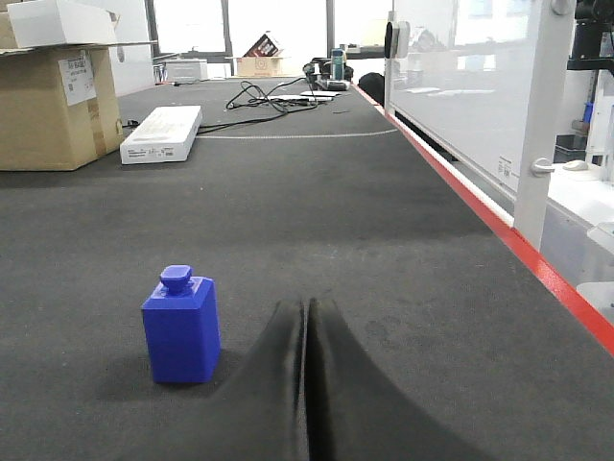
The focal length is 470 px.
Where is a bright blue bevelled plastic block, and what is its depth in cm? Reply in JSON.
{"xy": [179, 311], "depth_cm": 35.2}
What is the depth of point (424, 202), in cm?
76.4
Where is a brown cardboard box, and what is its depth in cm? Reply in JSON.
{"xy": [48, 133], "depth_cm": 96.6}
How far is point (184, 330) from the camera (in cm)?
35.8
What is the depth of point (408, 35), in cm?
144.1
